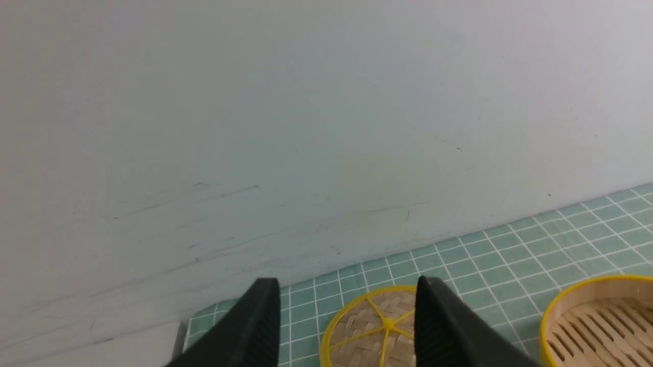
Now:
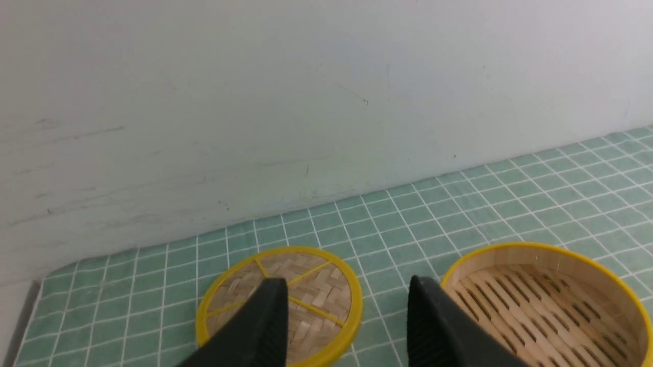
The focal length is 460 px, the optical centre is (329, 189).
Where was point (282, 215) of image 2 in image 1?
[387, 257]
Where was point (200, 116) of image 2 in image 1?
[315, 176]
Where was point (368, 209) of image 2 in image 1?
[467, 249]
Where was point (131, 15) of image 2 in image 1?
[263, 102]
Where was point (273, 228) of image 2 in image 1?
[379, 270]
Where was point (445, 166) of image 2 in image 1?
[540, 206]
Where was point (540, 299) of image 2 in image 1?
[644, 331]
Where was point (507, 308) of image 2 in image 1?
[611, 340]
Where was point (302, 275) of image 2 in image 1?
[411, 311]
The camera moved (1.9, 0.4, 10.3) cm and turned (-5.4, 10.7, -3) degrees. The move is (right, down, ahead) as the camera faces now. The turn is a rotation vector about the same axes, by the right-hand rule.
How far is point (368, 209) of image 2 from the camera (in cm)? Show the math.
Match in image 1: (467, 249)
Lens distortion: small
Corrected for the turn = (467, 249) rotated by (5.4, -10.7, 3) degrees = (375, 208)
Shift in x = 375 - 368 = 7 px, too small to triangulate
Depth: about 79.5 cm
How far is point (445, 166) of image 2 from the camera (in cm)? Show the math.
Match in image 1: (540, 206)
Lens distortion: small
Corrected for the turn = (540, 206) rotated by (5.4, -10.7, 3) degrees = (443, 171)
Shift in y = 171 - 166 = 5 px, too small to triangulate
Depth: about 84.5 cm
